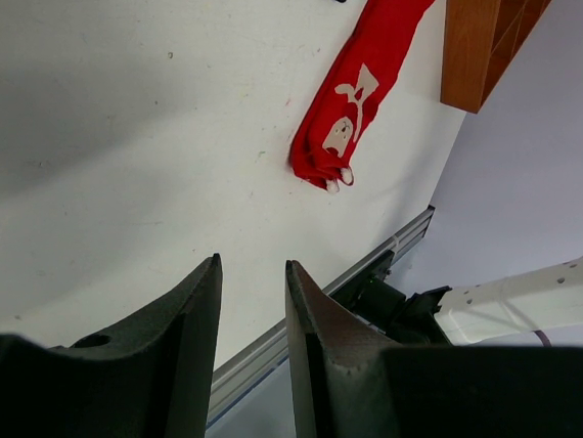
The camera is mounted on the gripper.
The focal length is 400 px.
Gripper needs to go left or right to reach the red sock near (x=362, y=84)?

right

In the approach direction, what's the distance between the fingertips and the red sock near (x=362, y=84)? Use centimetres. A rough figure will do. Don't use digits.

twenty centimetres

